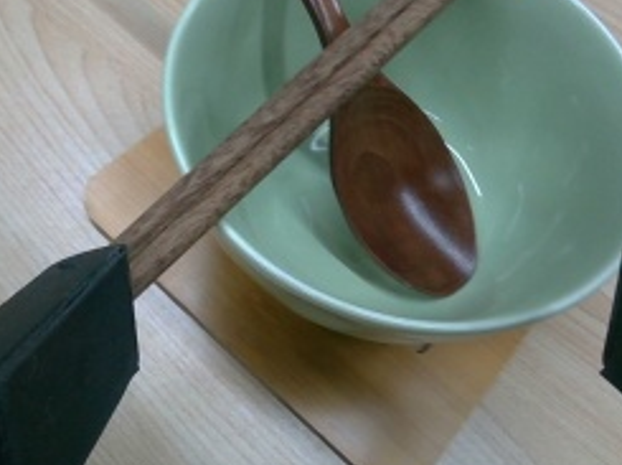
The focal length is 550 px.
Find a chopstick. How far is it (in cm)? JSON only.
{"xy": [189, 209], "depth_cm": 10.7}
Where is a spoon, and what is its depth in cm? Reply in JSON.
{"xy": [399, 186], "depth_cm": 16.0}
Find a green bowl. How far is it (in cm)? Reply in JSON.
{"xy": [514, 69], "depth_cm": 17.2}
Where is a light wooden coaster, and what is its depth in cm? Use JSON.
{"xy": [384, 397], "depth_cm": 16.5}
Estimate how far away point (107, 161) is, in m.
0.190
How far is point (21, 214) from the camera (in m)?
0.178
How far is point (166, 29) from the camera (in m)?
0.218
